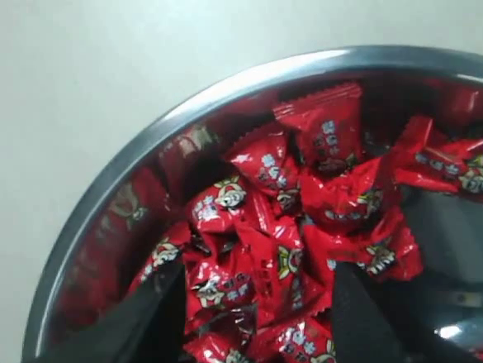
Query: how far till the fingertips are even with the candy @ (324,117)
I need it in millimetres. A rough figure will do.
Result: 30 mm
Query: Tell me the sideways distance I'd have to cover to line up with the candy @ (324,117). I need it in millimetres. A rough figure will do.
Result: 21 mm right
